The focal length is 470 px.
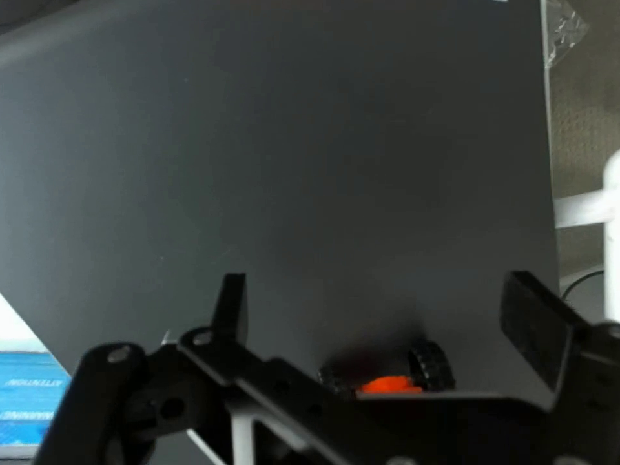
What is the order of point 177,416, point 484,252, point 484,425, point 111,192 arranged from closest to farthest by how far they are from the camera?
1. point 484,425
2. point 177,416
3. point 111,192
4. point 484,252

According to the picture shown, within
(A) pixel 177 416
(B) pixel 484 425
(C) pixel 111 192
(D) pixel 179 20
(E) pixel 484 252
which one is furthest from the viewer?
(E) pixel 484 252

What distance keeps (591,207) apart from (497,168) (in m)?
0.06

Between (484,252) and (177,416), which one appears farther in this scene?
(484,252)

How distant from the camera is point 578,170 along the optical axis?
1292 mm

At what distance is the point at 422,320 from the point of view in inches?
7.94

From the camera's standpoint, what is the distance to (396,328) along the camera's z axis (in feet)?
0.66

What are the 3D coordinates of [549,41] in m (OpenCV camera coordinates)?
(0.180, -0.144, 0.367)

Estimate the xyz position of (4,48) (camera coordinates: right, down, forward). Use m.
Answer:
(-0.087, -0.053, 0.132)

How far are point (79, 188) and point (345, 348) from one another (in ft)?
0.40

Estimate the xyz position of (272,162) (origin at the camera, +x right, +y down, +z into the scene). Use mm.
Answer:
(-13, -24, 160)

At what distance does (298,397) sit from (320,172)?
92 millimetres

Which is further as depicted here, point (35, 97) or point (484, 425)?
point (35, 97)

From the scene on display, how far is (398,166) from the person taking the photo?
167 millimetres

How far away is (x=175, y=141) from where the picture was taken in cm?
15.1

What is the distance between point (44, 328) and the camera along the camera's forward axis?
176mm

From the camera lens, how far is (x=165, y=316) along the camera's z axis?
0.18 metres

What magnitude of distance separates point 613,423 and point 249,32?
0.13 meters

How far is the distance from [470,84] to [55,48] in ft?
0.42

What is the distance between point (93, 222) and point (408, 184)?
11.1cm

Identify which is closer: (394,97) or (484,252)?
(394,97)

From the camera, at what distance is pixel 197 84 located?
0.472 ft

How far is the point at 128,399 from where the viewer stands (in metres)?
0.09
